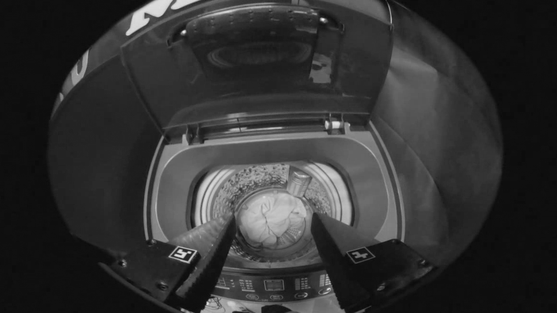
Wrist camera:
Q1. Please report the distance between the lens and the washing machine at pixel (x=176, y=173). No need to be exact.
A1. around 215 mm

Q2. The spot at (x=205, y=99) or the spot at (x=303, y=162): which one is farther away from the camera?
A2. the spot at (x=303, y=162)

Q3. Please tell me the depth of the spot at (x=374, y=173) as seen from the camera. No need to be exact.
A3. around 199 mm

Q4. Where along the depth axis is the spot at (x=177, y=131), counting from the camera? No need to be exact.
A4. around 213 mm

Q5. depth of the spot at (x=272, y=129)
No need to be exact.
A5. around 226 mm

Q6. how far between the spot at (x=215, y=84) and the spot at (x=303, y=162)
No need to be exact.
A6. around 205 mm

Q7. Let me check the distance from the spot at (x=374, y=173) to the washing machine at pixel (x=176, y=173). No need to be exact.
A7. around 313 mm

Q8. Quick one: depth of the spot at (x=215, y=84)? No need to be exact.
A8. around 166 mm

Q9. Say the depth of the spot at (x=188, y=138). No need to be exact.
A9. around 211 mm

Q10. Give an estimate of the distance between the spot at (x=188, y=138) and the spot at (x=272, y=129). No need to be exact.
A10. around 133 mm

